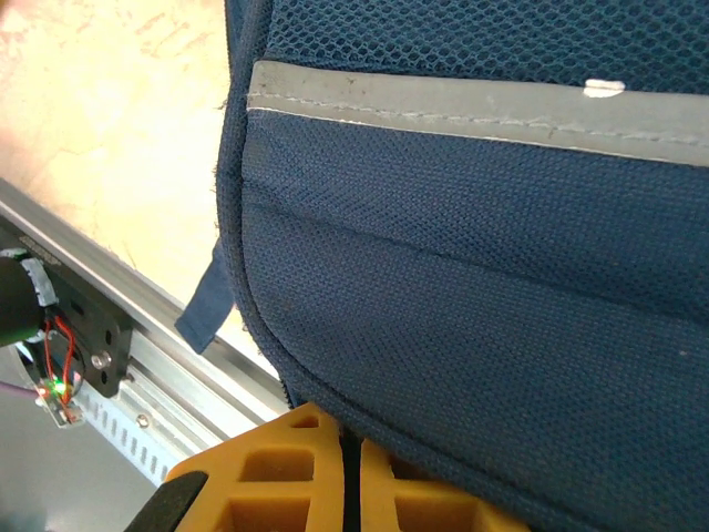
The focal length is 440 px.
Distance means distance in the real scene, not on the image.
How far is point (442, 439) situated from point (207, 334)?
0.203 metres

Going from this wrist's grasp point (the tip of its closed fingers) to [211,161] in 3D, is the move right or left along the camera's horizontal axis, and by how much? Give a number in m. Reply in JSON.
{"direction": "left", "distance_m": 0.071}

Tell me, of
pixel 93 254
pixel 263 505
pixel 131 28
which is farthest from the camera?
pixel 93 254

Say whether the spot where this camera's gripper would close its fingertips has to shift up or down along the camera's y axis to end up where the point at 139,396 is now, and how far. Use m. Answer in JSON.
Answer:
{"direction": "down", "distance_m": 0.057}

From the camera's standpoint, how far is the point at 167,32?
0.214m

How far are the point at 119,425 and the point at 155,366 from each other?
0.255 ft

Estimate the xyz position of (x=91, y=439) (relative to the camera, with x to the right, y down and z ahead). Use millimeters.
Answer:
(-210, 142, 349)

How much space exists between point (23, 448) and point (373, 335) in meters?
0.503

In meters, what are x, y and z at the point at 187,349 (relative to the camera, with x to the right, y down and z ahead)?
(-0.099, 0.052, 0.264)

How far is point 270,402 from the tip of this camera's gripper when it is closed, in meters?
0.158

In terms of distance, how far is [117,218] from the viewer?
0.268 meters

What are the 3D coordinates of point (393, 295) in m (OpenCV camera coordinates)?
(0.007, 0.005, 0.074)

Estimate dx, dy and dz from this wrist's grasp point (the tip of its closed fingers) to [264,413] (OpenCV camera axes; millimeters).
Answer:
(-50, 50, 150)

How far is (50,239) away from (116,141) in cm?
11.1

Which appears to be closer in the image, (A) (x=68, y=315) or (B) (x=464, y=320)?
(B) (x=464, y=320)

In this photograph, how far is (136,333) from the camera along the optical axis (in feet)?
0.941

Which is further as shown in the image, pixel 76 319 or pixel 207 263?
pixel 76 319

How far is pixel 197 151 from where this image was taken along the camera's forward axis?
22.2 centimetres

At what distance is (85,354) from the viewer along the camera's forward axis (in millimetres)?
304

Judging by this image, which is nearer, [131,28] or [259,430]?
[259,430]

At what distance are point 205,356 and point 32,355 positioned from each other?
0.213 meters

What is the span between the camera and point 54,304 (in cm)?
30.7

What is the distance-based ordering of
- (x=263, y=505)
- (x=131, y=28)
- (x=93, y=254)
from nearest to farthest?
(x=263, y=505), (x=131, y=28), (x=93, y=254)

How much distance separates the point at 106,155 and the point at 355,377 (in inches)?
9.85

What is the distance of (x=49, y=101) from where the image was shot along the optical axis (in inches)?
10.83

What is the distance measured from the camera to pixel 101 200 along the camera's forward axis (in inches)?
10.70

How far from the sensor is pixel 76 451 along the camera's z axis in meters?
0.366
